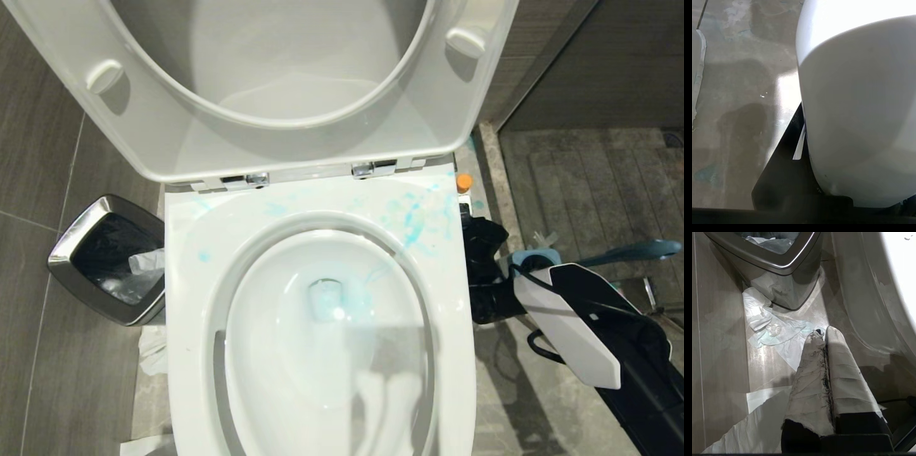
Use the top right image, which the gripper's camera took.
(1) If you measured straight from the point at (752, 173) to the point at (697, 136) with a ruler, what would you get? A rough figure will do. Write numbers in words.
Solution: eight centimetres
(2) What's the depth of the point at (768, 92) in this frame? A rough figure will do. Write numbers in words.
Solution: twenty-eight centimetres
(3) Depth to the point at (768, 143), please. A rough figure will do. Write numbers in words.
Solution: twenty-six centimetres
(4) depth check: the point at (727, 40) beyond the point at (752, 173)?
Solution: yes
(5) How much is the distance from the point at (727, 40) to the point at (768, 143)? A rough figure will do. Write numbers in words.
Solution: sixteen centimetres
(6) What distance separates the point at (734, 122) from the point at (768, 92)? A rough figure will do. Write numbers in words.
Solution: six centimetres
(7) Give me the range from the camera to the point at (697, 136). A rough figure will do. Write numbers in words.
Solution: twenty-six centimetres
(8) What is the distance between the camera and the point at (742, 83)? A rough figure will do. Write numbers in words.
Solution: twenty-eight centimetres
